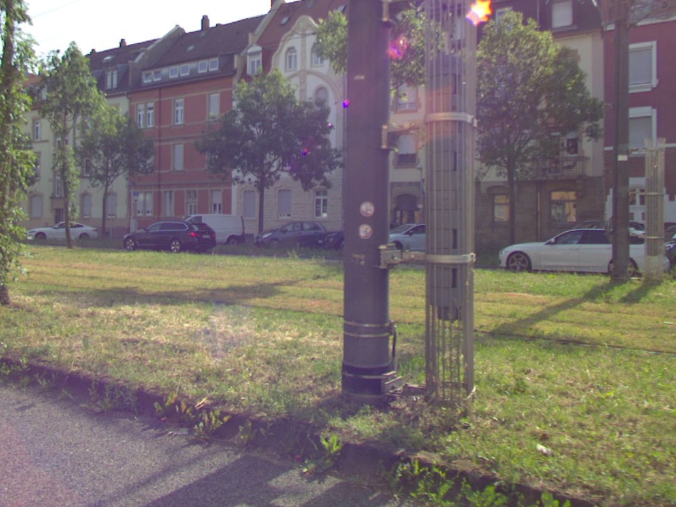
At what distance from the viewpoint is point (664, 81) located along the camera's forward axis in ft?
108

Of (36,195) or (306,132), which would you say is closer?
(306,132)

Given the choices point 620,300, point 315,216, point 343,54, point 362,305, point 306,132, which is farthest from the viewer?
point 315,216

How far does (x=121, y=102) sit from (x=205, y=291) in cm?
4411

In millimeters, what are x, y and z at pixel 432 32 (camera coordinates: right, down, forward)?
(650, -1487, 4544)

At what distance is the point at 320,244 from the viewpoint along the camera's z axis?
30.3m

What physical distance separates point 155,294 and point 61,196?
50.1 m

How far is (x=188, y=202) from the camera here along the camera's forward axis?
48910 mm

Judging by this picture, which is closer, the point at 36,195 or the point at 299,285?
the point at 299,285

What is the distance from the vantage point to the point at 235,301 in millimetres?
10730

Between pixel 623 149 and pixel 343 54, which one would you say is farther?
pixel 623 149

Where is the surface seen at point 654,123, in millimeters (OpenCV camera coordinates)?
(15035, -6176, 33290)

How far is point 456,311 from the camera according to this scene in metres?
10.2

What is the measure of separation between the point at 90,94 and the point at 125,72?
31835mm

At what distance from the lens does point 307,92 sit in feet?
141

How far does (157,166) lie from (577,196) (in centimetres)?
2993

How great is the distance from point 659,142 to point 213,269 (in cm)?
2470

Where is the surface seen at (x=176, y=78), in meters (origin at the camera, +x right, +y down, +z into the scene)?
(-12.60, -13.26, 48.85)

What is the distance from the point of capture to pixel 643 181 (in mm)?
33541

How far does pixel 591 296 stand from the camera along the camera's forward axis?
12811mm

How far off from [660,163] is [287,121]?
17895 mm

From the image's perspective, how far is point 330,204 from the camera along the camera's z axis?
4203 cm

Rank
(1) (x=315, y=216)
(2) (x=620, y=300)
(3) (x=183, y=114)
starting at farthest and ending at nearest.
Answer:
(3) (x=183, y=114) > (1) (x=315, y=216) > (2) (x=620, y=300)
